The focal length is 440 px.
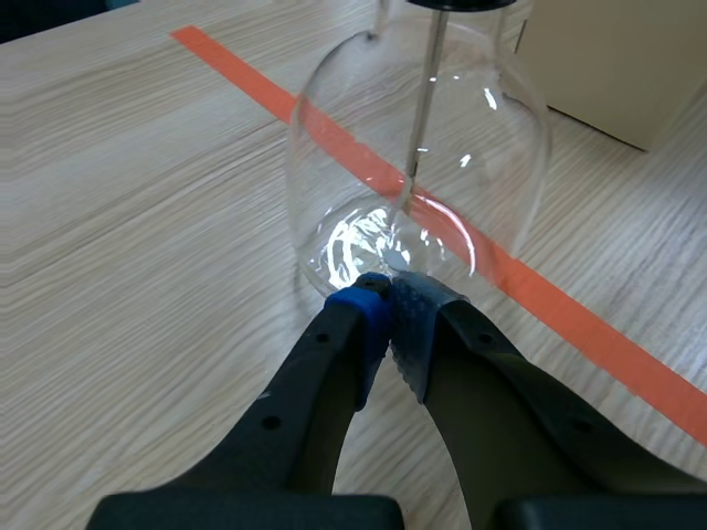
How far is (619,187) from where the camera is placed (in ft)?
0.737

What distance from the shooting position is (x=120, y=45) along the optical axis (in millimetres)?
293

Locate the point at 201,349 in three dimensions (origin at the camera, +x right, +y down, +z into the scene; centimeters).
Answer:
(-6.1, 3.0, 17.0)

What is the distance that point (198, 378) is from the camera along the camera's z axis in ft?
0.536

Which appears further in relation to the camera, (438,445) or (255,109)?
(255,109)

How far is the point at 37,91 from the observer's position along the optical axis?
263mm

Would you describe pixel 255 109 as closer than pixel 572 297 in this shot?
No

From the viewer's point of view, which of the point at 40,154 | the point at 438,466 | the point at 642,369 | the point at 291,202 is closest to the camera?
the point at 438,466

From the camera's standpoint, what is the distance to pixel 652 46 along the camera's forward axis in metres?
0.213

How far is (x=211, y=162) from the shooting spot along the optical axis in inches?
9.00

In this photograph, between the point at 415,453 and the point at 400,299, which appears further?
the point at 415,453

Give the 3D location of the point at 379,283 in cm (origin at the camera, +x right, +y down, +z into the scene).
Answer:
(0.6, 0.2, 11.8)

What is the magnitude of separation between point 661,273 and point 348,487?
165mm

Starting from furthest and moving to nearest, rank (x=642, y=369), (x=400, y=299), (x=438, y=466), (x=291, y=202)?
(x=291, y=202)
(x=642, y=369)
(x=438, y=466)
(x=400, y=299)

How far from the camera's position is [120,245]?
0.198 metres

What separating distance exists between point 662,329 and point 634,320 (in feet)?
0.036

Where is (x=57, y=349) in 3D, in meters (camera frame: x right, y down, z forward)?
(-0.117, 0.030, 0.169)

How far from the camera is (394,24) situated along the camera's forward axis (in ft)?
0.355

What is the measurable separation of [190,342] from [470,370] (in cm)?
12.2

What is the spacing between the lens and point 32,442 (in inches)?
5.89

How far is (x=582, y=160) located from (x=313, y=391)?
22.2 centimetres

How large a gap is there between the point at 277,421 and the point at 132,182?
196 millimetres

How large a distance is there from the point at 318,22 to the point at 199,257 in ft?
0.711
